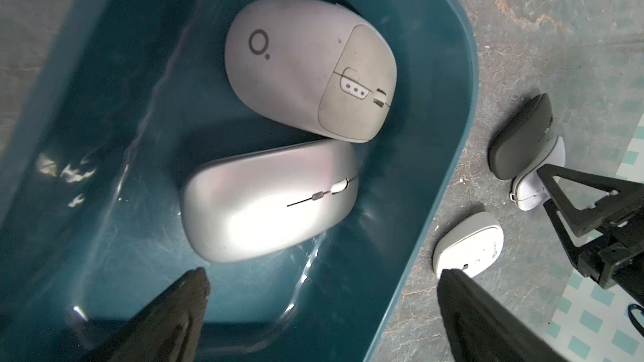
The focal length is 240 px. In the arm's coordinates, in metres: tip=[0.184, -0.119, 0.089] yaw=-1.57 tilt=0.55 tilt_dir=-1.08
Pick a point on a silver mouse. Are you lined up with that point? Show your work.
Silver mouse: at (261, 201)
Going straight down, the gripper lands at: (277, 225)
Offset right in the picture ≈ -0.008 m
Offset up in the picture ≈ 0.015 m
Picture right, in the arm's axes = (cos(yaw), sin(yaw)) = (cos(-1.57), sin(-1.57)) = (0.001, -1.000)
Picture up, in the arm's axes = (-sin(yaw), cos(yaw)) = (1.000, 0.001)
Move = offset right × picture right + offset up × picture up = -0.008 × (0.001, -1.000) + 0.015 × (1.000, 0.001) = (0.015, 0.008) m
Target = tip + move = (0.184, -0.119) + (0.015, 0.008) = (0.199, -0.111) m
Distance to move = √(0.015² + 0.008²) = 0.017 m
Lined up (within 0.02 m)? 0.017 < 0.02, so yes
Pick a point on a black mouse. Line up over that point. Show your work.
Black mouse: at (519, 143)
Going straight down, the gripper lands at: (277, 225)
Offset right in the picture ≈ 0.274 m
Offset up in the picture ≈ 0.016 m
Picture right, in the arm's axes = (cos(yaw), sin(yaw)) = (cos(-1.57), sin(-1.57)) = (0.001, -1.000)
Picture up, in the arm's axes = (-sin(yaw), cos(yaw)) = (1.000, 0.001)
Move = offset right × picture right + offset up × picture up = 0.274 × (0.001, -1.000) + 0.016 × (1.000, 0.001) = (0.016, -0.274) m
Target = tip + move = (0.184, -0.119) + (0.016, -0.274) = (0.200, -0.393) m
Distance to move = √(0.016² + (-0.274)²) = 0.274 m
Lined up before moving (within 0.02 m)? 0.274 ≥ 0.02, so no
